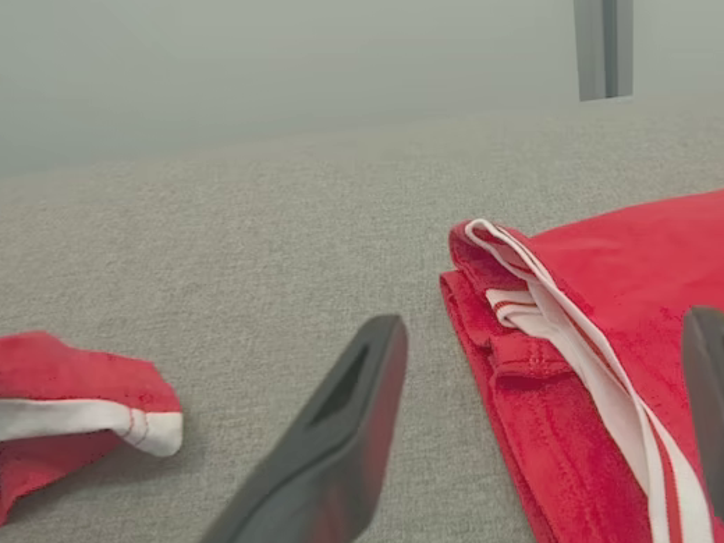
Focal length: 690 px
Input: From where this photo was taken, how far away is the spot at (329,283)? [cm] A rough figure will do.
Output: 32 cm
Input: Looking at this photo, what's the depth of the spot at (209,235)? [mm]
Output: 379 mm
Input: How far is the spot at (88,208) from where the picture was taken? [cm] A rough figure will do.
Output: 44 cm
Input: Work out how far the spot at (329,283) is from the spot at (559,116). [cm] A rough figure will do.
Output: 23 cm
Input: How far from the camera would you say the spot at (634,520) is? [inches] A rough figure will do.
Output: 7 in
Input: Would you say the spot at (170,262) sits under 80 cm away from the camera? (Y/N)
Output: Y
